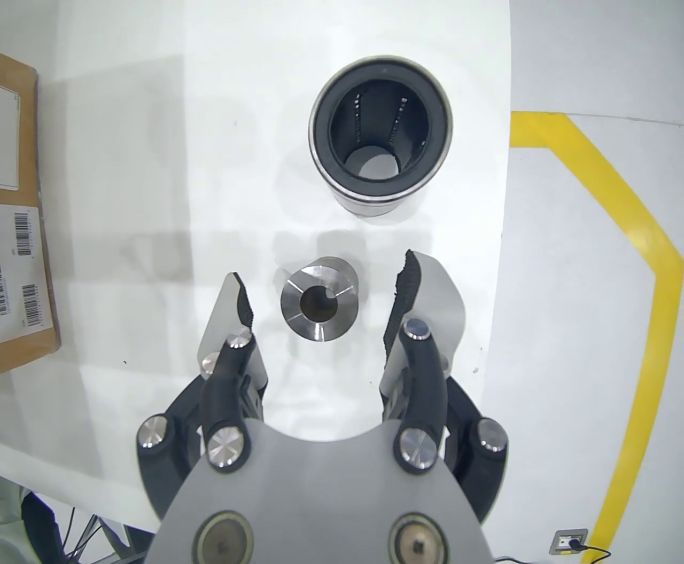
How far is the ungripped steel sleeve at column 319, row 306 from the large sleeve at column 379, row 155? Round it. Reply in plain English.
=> Straight-line distance, the ungripped steel sleeve at column 319, row 306 to the large sleeve at column 379, row 155: 10 centimeters.
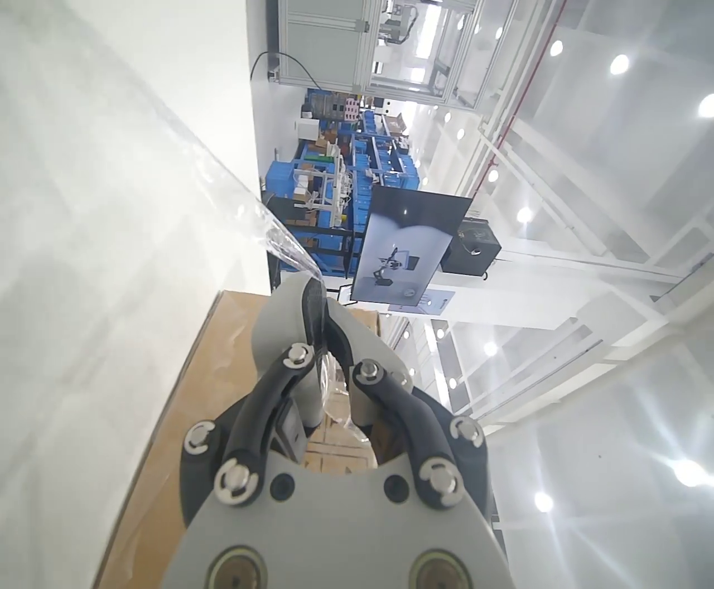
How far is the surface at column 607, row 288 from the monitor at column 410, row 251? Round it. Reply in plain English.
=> Straight-line distance, the surface at column 607, row 288 to the monitor at column 410, row 251: 336 centimeters.
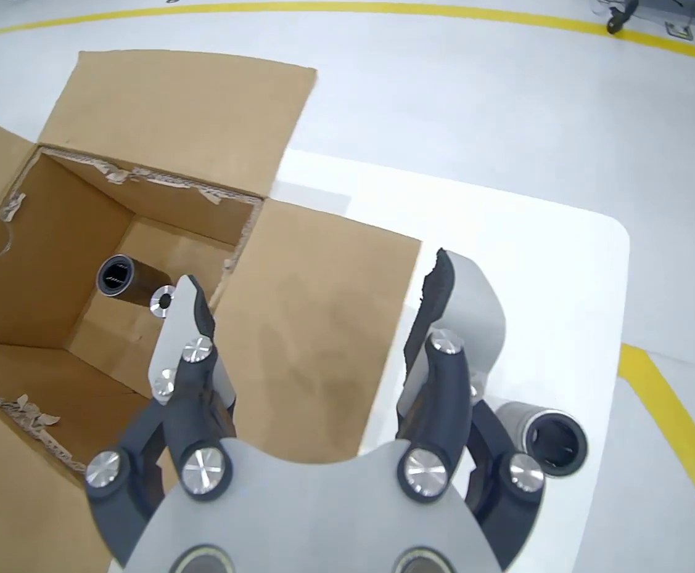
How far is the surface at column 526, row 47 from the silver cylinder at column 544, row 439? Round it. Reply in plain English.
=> Straight-line distance, the surface at column 526, row 47 to the silver cylinder at column 544, row 439: 174 centimeters.
